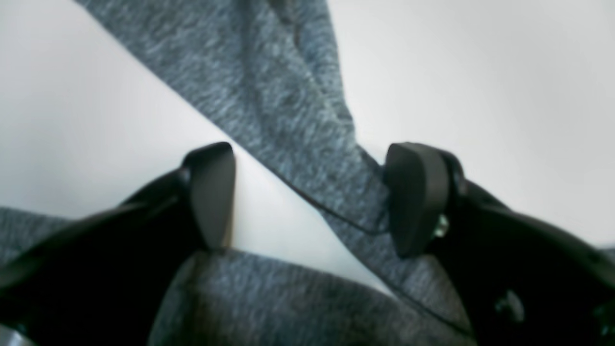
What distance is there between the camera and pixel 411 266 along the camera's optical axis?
0.090m

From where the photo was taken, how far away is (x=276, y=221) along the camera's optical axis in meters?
0.103

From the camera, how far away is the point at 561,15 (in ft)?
0.363

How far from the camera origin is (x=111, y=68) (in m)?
0.120

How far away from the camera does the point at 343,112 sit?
104 mm

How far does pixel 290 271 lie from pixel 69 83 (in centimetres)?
13.3

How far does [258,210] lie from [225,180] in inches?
0.76

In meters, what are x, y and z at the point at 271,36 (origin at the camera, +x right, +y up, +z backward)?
(-0.016, 0.055, -0.103)

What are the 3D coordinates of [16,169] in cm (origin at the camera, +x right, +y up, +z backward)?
(-13.3, 0.3, -11.5)

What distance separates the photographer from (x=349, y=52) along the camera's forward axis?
0.373 feet

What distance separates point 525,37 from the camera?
0.110 metres

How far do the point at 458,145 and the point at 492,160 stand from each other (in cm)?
1.4

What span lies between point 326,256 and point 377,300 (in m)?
0.023

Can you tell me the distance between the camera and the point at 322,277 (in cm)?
9.4

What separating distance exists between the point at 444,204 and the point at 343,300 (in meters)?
0.049

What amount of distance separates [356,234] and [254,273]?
40mm

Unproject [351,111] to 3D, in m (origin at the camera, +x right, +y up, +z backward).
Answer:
(0.016, 0.027, -0.108)

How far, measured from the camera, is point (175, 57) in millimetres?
109
